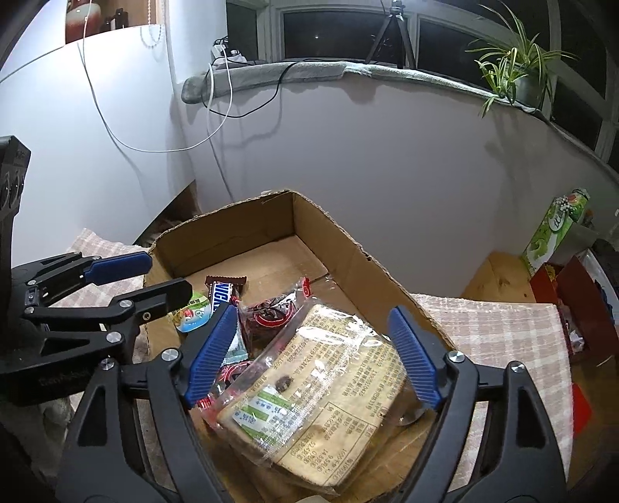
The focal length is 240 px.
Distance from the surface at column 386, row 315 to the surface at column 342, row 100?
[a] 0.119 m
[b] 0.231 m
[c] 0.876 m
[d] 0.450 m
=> d
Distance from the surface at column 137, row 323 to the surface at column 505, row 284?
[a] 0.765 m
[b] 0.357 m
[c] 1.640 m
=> a
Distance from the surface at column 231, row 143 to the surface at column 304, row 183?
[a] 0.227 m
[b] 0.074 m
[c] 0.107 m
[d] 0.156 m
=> a
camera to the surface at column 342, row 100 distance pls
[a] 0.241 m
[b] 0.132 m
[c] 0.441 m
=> c
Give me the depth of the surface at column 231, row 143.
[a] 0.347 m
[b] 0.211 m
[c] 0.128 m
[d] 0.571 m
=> d
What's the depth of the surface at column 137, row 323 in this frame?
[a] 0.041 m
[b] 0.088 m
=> b
